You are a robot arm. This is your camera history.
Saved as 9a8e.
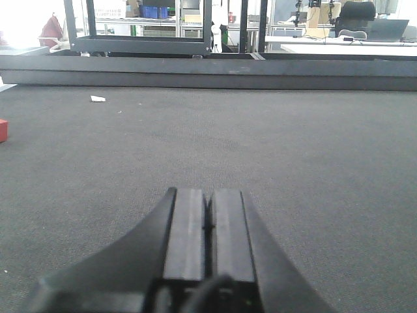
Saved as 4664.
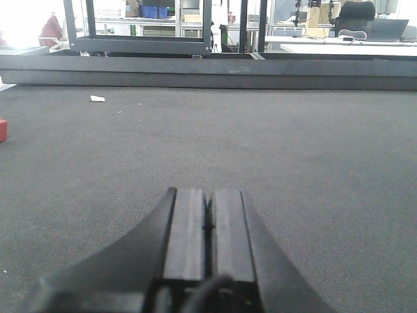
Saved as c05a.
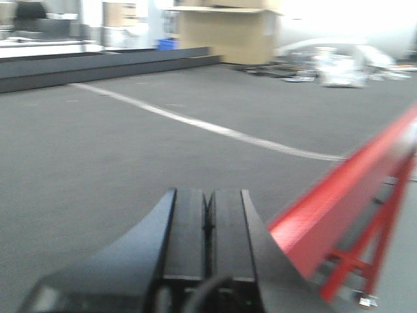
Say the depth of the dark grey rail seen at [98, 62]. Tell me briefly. Roughly 943 mm.
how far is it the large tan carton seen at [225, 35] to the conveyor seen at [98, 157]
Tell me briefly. They're about 1063 mm apart.
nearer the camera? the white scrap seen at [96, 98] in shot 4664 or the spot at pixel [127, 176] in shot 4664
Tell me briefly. the spot at pixel [127, 176] in shot 4664
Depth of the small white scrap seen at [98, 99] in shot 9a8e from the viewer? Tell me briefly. It's 768 mm away.
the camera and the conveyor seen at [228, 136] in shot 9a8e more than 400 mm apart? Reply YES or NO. YES
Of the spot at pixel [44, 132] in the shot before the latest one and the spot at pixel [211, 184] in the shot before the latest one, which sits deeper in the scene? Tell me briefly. I'd go with the spot at pixel [44, 132] in the shot before the latest one.
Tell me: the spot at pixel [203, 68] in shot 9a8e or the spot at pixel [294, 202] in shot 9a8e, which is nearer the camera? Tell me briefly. The spot at pixel [294, 202] in shot 9a8e is nearer.
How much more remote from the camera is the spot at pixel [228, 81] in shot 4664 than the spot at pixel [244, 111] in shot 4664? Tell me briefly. About 160 mm.
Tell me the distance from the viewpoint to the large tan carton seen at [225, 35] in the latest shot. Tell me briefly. I'd say 1399 mm.
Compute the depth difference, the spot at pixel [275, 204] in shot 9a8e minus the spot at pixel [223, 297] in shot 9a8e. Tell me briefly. The spot at pixel [275, 204] in shot 9a8e is farther by 310 mm.
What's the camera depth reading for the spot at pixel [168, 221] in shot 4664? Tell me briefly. 92 mm, roughly.
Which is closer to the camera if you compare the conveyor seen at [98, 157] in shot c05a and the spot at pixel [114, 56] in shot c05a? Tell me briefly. It's the conveyor seen at [98, 157] in shot c05a.
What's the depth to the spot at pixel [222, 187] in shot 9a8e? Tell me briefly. The depth is 414 mm.
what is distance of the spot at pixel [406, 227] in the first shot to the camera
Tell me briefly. 345 mm, roughly.
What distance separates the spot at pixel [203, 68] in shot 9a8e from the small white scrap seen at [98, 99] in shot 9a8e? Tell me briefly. Roughly 288 mm.
